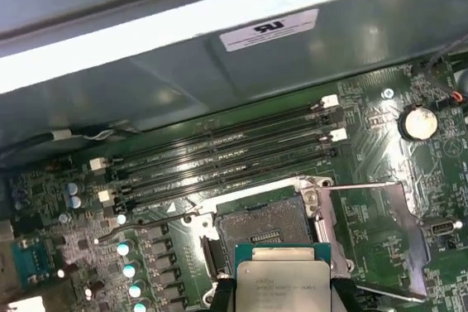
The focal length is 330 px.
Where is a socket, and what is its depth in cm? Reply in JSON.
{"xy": [261, 229], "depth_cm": 21.3}
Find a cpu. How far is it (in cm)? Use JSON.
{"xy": [281, 302], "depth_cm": 14.8}
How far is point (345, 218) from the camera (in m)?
0.215
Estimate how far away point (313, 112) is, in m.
0.208
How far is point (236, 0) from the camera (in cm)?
6.4
